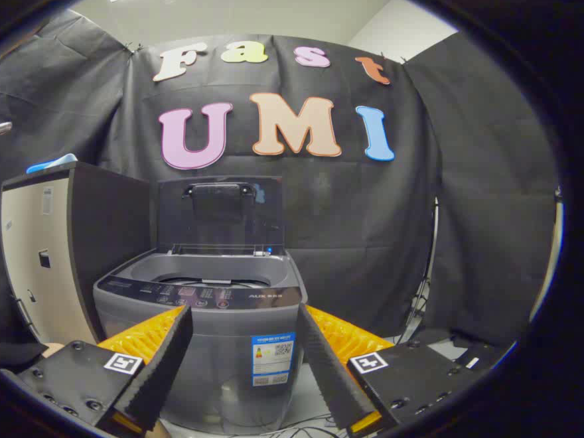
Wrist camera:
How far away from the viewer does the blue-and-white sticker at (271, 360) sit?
25.7 centimetres
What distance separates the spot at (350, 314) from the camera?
81.9 centimetres
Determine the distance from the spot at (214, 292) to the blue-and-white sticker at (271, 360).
15.1 centimetres
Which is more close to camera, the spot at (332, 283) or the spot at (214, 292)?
The spot at (214, 292)
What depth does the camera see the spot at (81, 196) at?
21.7 centimetres
